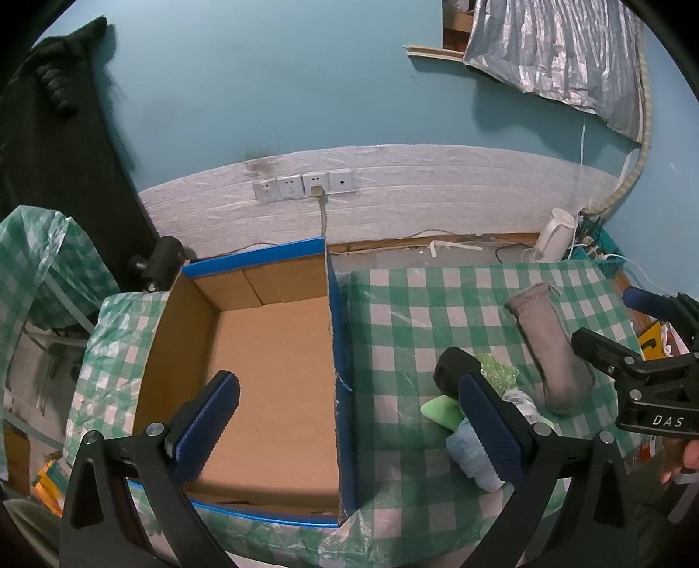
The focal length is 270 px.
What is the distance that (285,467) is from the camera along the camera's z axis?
257mm

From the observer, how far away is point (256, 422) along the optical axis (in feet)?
0.970

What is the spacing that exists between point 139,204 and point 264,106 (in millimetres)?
621

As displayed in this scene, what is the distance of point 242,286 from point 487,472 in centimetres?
39.1

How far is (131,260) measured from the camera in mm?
741

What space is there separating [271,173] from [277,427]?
74.4cm

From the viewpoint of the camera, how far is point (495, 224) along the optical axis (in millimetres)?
938

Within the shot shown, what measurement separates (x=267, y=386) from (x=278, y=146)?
2.253 feet

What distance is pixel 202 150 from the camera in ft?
2.209

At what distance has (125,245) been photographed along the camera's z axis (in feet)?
2.319

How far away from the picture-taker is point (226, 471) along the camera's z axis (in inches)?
9.93

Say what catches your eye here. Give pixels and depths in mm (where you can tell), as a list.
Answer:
- dark coat [48,144]
- blue cardboard box [280,379]: 331 mm
- grey knitted mitten [550,345]: 287 mm
- black rolled sock [452,369]: 282 mm

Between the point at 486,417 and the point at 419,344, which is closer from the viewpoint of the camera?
the point at 486,417

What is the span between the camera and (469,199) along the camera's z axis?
2.803 ft

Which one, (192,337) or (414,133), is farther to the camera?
(414,133)

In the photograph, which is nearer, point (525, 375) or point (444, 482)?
point (444, 482)

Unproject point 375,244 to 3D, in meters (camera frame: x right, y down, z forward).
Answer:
(0.103, -0.189, 1.002)

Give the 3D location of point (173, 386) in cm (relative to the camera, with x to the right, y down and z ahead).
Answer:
(-22.0, 11.6, 27.2)
